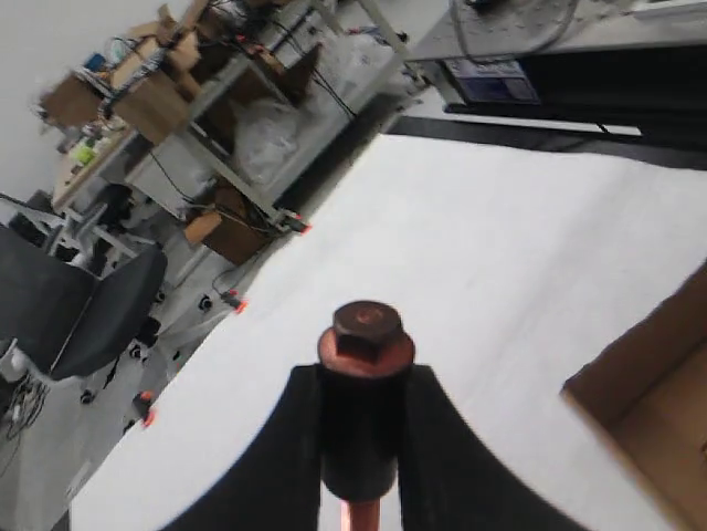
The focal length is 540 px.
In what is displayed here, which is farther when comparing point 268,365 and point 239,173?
point 239,173

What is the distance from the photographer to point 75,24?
3.191 m

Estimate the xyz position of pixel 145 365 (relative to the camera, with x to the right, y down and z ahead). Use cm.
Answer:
(-102.6, 59.6, 263.4)

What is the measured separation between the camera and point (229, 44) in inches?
87.80

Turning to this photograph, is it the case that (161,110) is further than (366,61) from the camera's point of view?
No

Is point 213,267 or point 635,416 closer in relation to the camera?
point 635,416

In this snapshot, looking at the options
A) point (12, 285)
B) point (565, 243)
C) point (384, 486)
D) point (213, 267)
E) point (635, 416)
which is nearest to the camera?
point (384, 486)

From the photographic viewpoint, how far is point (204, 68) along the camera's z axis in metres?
2.201

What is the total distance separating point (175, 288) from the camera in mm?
2964

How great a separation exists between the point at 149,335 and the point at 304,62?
4.770ft

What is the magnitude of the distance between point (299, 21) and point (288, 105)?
39.9 centimetres

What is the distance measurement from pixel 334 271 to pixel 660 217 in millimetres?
298

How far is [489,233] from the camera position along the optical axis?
42.4cm

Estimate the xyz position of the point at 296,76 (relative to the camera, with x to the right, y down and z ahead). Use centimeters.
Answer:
(-29.5, -77.2, 257.3)

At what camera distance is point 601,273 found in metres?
0.336

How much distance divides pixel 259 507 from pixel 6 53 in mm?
3811

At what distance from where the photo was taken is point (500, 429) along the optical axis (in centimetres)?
31.9

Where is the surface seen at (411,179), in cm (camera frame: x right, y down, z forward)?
(5.2, -6.1, 54.6)

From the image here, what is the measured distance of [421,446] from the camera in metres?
0.087

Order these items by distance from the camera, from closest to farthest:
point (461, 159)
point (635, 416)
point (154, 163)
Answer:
point (635, 416), point (461, 159), point (154, 163)

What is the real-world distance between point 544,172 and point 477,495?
1.259 ft

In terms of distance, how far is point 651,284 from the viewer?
0.309 metres

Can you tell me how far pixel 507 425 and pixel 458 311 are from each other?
0.098m
